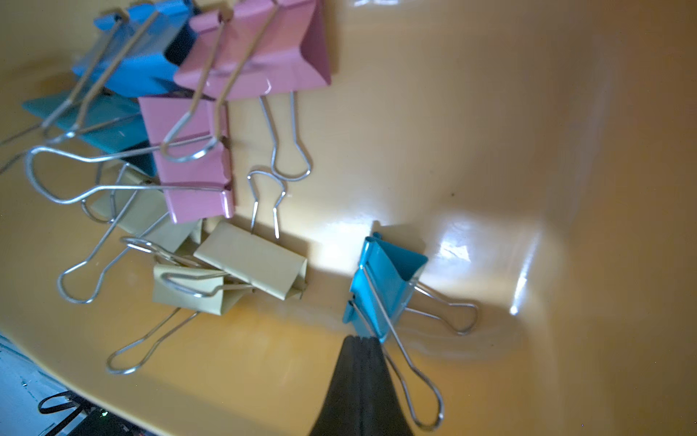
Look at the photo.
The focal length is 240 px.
**In a horizontally flipped copy of this photo, is the pink clip near (192, 205) to the left or right of the blue clip near (393, 265)?**
Right

**Tap the pink clip near (192, 205) on its side farthest from the blue clip near (393, 265). Does it scoot left or right as the camera sees it?**
Right

